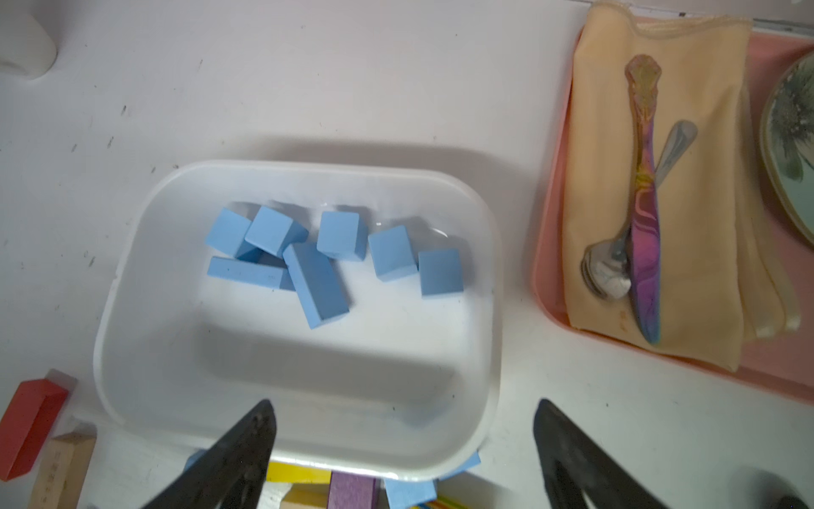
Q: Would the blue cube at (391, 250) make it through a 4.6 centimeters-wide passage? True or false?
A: true
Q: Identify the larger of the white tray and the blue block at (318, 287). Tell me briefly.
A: Going with the white tray.
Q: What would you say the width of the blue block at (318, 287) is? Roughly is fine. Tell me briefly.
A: Looks like 3 centimeters.
